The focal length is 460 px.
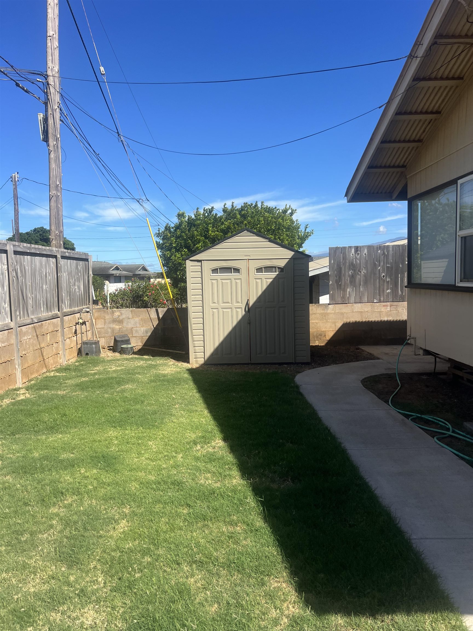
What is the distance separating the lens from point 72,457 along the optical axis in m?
4.52

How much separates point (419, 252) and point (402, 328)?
4.75 meters

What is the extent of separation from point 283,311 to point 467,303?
444 centimetres

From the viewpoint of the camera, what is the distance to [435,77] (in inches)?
217

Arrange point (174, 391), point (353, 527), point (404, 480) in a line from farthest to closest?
point (174, 391)
point (404, 480)
point (353, 527)

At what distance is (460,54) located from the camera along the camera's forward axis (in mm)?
5176

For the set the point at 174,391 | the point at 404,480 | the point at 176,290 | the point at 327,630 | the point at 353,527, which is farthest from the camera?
the point at 176,290

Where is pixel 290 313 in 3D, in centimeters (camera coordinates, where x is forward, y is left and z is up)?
(954, -112, 4)

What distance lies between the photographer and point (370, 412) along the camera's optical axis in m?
5.98

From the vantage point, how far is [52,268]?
9.40m

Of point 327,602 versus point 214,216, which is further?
point 214,216

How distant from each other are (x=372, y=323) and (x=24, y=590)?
10.1 m

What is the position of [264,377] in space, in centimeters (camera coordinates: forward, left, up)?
(813, -50, -109)

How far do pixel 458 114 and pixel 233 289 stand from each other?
5127mm

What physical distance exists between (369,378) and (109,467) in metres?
5.00

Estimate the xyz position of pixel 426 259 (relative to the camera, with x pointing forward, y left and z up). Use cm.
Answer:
(684, -283, 83)

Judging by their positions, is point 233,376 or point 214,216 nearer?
point 233,376

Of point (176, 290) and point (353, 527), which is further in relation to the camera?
point (176, 290)

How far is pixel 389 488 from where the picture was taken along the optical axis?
3.84m

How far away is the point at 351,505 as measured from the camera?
11.5 feet

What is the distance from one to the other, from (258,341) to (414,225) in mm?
3840

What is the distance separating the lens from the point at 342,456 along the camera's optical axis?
175 inches

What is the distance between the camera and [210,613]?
2.44m
